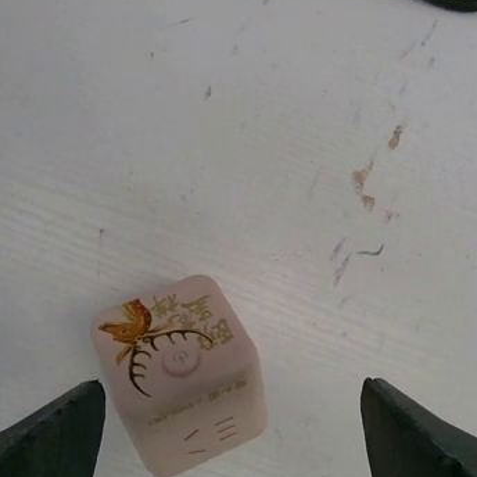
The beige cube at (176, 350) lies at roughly 20.3cm from the camera.
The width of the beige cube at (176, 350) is 5.5cm.
